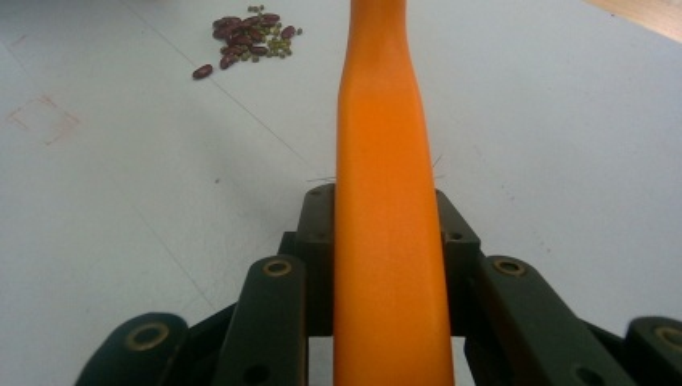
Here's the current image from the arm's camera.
At what distance from the camera does the beans at column 248, row 37 appear? Tell me briefly.
The beans at column 248, row 37 sit about 27.2 cm away.
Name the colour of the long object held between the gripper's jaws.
Orange
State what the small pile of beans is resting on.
The beans are on a pale, whitish-grey surface.
Which one is closer to the lens, point column 271, row 291 or point column 645, row 66, in this image? Tell me briefly.
point column 271, row 291
Is distance camera to point column 520, row 163 smaller than 30 cm?
Yes
How far apart, point to point, are point column 266, row 295 and the beans at column 248, row 37? Tell me briefly.
Close to 25.7 cm.
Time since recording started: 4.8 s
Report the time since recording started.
4.8 s
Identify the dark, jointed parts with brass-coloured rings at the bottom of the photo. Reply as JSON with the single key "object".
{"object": "robot gripper"}
